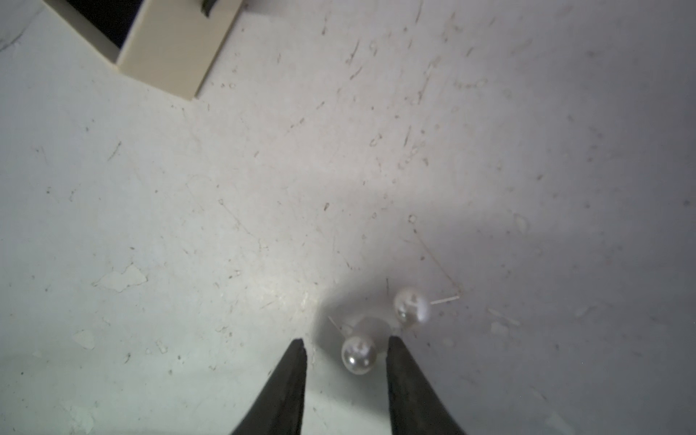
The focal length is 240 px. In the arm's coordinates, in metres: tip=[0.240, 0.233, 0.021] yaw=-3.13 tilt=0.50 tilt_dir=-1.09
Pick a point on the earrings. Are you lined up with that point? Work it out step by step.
Earrings: pixel (358, 355)
Spot straight below the gripper: (349, 345)
Error right in the image ≈ 0.004 m
Error up in the image ≈ -0.002 m
Image right, in the arm's axes = (cos(yaw), sin(yaw)) = (cos(-3.13), sin(-3.13)) = (-1.000, -0.012)
Image up, in the arm's axes = (-sin(yaw), cos(yaw)) = (0.012, -1.000)
Move = error right * image right + error up * image up = 0.004 * (-1.000, -0.012) + (-0.002) * (0.012, -1.000) = (-0.004, 0.002) m
Goal = tip + move = (0.240, 0.233) + (-0.004, 0.002) = (0.236, 0.235) m
Length of the move = sqrt((-0.004)^2 + 0.002^2) = 0.004 m
Lined up (within 0.02 m)? 0.004 < 0.02, so yes
